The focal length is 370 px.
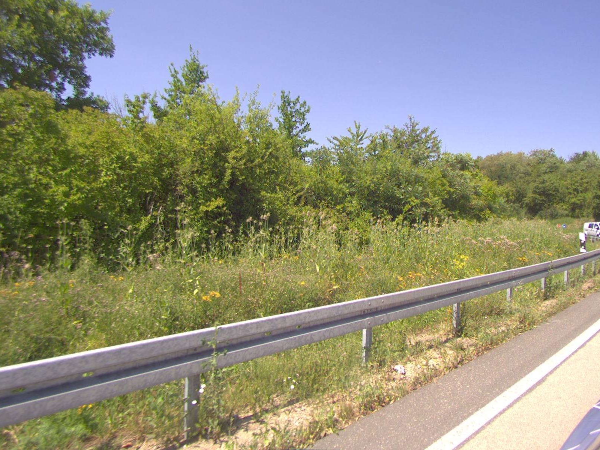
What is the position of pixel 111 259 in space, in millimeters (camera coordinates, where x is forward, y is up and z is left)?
(9452, -841, 4734)

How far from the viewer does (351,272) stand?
25.7 feet

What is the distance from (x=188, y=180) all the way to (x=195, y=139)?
4.59ft

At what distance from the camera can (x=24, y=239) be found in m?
9.18

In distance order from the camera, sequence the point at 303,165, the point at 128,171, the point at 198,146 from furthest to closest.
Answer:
the point at 303,165 > the point at 198,146 > the point at 128,171

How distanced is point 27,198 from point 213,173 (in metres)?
5.85

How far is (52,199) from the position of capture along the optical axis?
9018 mm

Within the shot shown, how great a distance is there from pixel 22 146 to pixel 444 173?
1962 cm

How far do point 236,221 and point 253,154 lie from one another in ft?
9.58

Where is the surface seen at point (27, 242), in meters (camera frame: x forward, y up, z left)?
(9.33, -0.42, 6.74)

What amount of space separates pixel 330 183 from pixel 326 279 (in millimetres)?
9988

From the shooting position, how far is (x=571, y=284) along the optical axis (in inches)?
362

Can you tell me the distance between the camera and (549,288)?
783cm

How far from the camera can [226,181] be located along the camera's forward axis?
1220cm

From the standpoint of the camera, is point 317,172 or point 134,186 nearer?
point 134,186

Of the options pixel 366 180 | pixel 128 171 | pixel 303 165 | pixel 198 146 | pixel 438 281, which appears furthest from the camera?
pixel 303 165

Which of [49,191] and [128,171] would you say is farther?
[128,171]

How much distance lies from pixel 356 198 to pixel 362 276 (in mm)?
11102

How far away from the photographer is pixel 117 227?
10624mm

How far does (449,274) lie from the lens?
934 cm

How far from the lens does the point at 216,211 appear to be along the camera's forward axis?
12.1m

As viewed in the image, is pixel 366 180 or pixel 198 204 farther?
pixel 366 180

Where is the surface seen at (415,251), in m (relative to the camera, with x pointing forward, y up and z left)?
(10.74, -0.74, -3.36)
